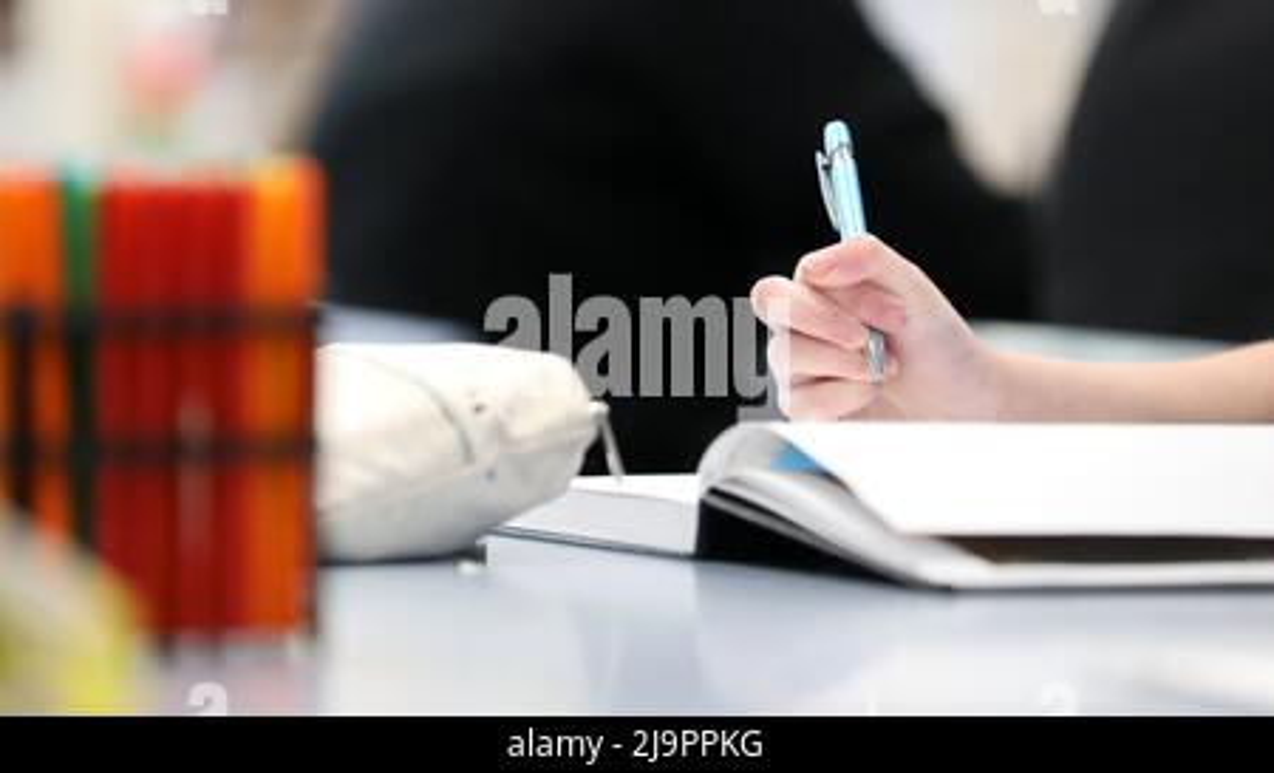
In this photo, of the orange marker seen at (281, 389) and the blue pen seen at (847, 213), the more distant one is the blue pen.
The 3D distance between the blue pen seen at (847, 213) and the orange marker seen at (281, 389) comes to 58.8 centimetres.
